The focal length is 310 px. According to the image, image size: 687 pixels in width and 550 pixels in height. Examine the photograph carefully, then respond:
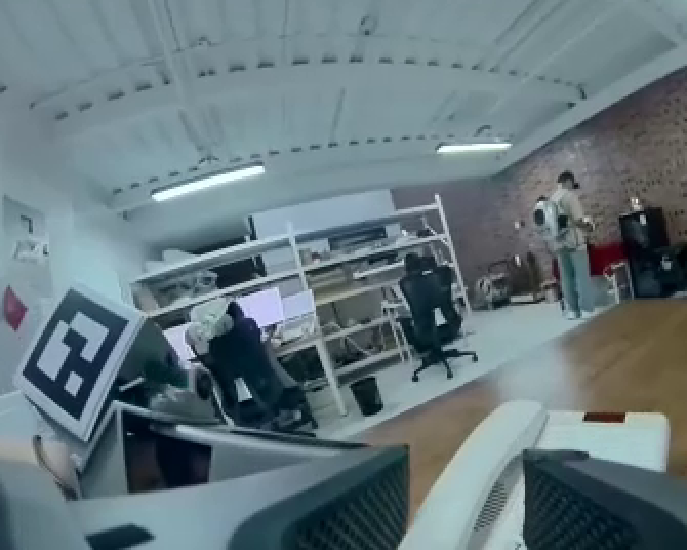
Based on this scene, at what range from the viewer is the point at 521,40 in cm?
216.1

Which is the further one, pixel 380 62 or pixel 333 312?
pixel 333 312

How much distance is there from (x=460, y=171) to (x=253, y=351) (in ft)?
13.469

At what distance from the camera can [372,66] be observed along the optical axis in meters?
2.526

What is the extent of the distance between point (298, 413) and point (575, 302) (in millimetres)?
2923

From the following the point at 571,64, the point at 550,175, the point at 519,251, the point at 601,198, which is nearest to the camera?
the point at 571,64

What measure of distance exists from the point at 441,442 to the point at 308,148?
4063 millimetres

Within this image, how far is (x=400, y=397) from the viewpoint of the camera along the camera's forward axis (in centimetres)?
255.5

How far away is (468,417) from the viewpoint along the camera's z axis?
0.434m

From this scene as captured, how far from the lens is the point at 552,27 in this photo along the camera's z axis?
6.355ft

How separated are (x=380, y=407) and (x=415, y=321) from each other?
81.6cm

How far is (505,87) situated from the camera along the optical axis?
2773 millimetres

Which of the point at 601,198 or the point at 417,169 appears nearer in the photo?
the point at 601,198

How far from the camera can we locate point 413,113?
346.9cm

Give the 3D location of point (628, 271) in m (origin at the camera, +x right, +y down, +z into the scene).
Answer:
(3.074, -0.093, 2.423)

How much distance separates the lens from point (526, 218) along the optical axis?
445.6 centimetres

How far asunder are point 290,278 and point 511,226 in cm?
375.5

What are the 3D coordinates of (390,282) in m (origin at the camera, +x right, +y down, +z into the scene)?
(0.545, 0.082, 3.670)

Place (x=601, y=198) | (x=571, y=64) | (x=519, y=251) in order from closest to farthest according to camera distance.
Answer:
(x=571, y=64) < (x=601, y=198) < (x=519, y=251)

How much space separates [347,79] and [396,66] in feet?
1.558

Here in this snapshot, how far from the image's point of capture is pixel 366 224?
13.266 feet

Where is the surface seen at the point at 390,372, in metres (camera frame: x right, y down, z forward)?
(0.483, 1.085, 3.352)
